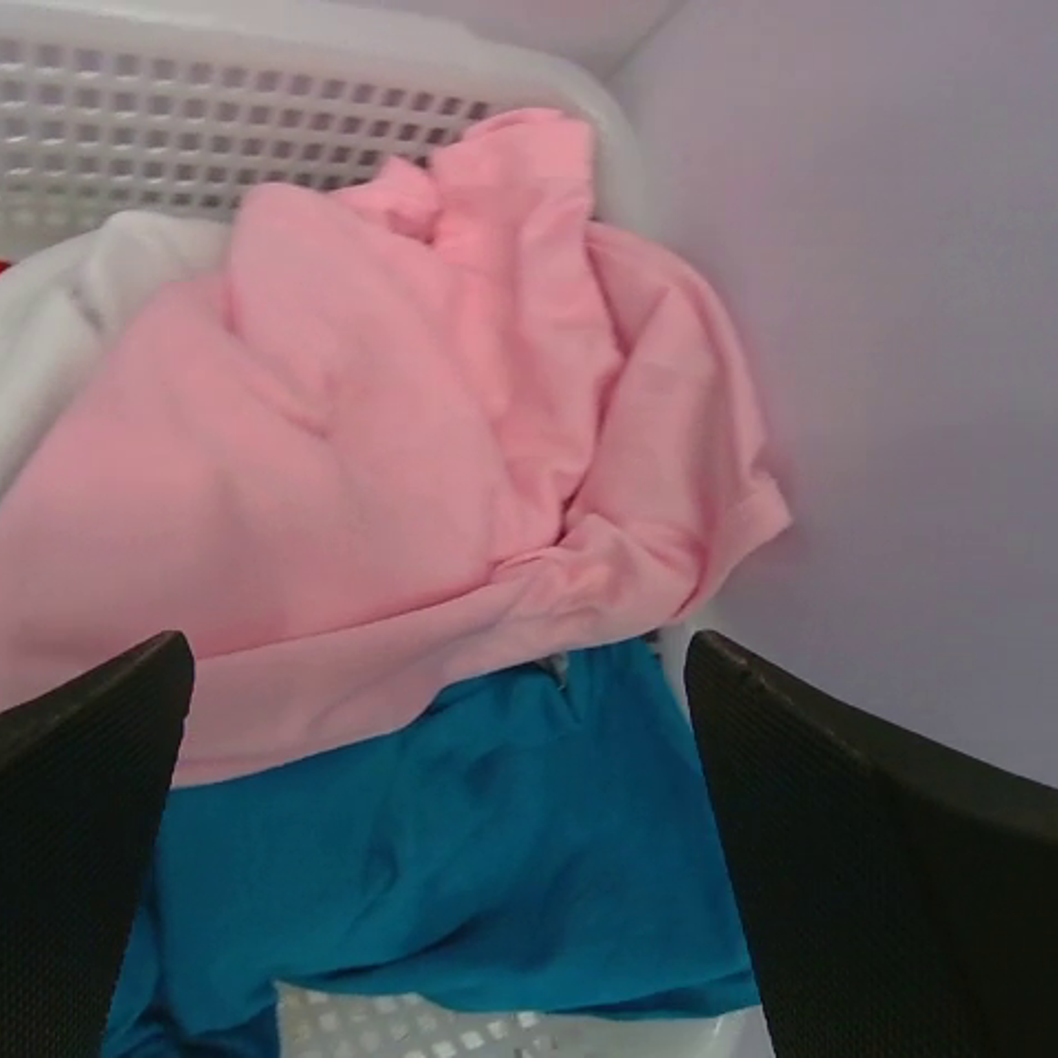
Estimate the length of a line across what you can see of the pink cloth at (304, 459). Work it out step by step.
True span ≈ 14.8 cm
Edge pixels: (227, 262), (407, 722)
Apparent span = √((407 − 227)² + (722 − 262)²) = 494 px
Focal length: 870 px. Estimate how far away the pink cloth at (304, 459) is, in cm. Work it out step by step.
Depth = focal length × true span ÷ apparent span = 870 × 14.8 ÷ 494 = 26.1 cm
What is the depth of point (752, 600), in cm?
28.1
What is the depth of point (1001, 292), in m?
0.201
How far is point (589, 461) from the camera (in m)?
0.291
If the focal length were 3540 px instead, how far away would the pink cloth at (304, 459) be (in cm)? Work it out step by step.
Depth = focal length × true span ÷ apparent span = 3540 × 14.8 ÷ 494 = 106.1 cm
